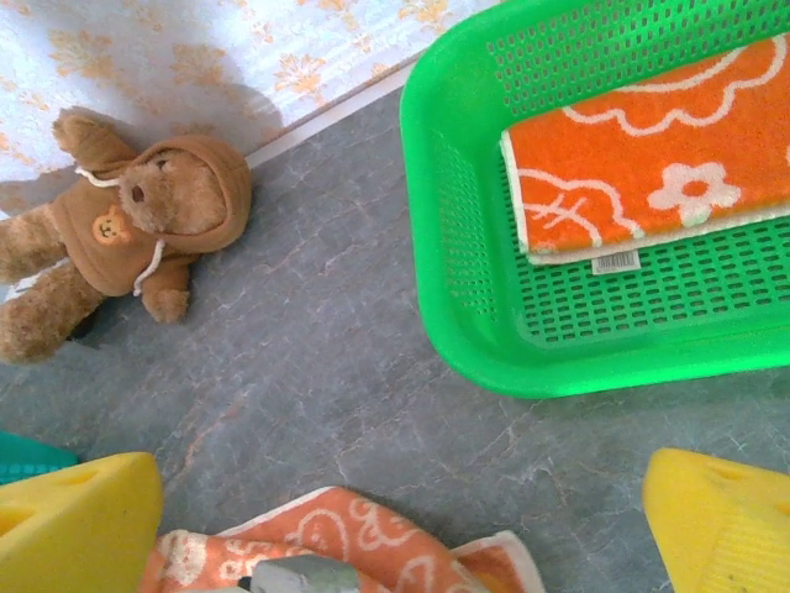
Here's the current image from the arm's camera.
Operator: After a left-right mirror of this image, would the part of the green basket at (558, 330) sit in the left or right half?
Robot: Left.
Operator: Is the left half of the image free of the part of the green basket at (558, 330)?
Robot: Yes.
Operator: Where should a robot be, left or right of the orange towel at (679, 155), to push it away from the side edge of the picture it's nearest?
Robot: Right.
